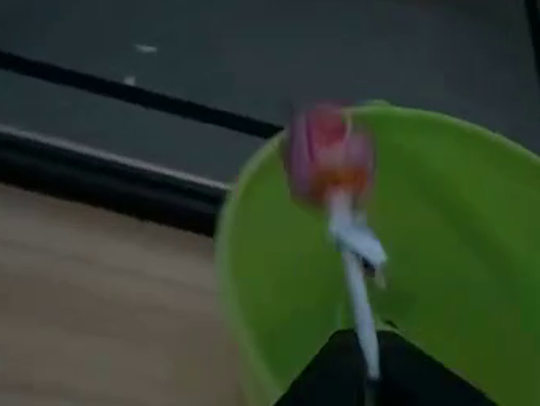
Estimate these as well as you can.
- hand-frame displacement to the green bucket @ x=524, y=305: right: 7.5 cm, down: 3.8 cm, forward: 10.3 cm
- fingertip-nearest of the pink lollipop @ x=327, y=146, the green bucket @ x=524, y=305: the pink lollipop
